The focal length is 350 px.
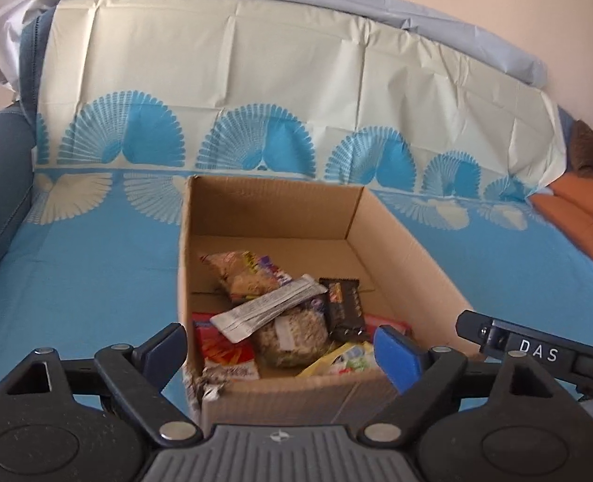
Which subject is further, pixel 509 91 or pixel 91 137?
pixel 509 91

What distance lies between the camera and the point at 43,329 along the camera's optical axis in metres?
0.335

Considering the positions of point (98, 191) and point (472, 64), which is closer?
point (98, 191)

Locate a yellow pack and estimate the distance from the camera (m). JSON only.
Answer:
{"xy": [340, 361], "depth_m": 0.340}

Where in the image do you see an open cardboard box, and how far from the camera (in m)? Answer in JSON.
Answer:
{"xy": [401, 237], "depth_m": 0.461}

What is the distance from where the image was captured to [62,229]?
19.59 inches

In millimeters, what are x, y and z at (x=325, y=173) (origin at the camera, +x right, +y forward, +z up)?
(68, 814, 159)

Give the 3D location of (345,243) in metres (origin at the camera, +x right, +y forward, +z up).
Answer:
(0.084, 0.592, -0.003)

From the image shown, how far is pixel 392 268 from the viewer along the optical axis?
0.475 m

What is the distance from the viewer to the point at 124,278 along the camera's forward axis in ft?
1.479

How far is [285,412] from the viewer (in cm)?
24.2

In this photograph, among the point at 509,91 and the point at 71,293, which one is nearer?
the point at 71,293

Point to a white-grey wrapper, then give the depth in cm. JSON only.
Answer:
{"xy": [267, 312], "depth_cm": 36.8}

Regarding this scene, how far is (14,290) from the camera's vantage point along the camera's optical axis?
0.369 meters

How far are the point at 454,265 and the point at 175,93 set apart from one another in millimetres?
667

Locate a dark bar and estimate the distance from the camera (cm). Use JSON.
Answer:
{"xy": [344, 307], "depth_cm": 41.9}

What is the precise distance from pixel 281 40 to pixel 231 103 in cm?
18.4

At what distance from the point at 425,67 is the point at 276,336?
2.670 feet

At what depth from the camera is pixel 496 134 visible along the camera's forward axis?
3.143 feet

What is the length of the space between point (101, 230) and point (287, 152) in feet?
1.413

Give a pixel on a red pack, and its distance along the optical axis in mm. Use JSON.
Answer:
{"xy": [222, 349], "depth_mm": 337}

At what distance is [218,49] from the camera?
64.0 cm
